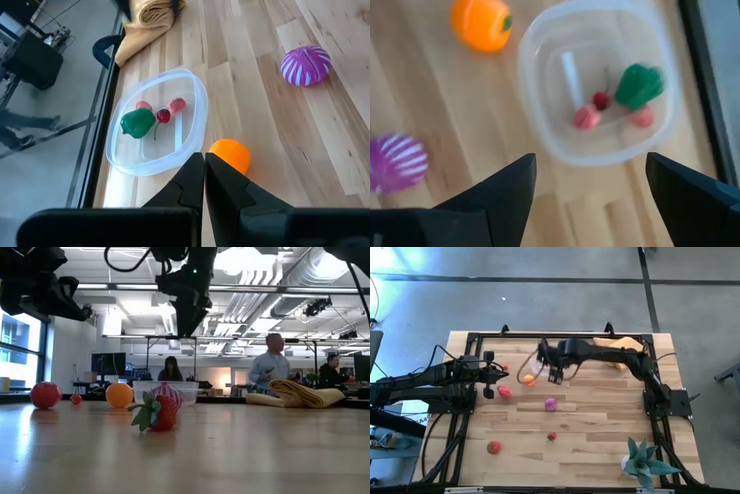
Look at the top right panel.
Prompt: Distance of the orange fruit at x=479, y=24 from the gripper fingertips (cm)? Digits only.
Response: 17.4

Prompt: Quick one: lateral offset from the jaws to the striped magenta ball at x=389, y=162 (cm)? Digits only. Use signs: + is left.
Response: +16.8

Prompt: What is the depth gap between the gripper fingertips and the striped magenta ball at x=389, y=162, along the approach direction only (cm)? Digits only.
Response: 6.9

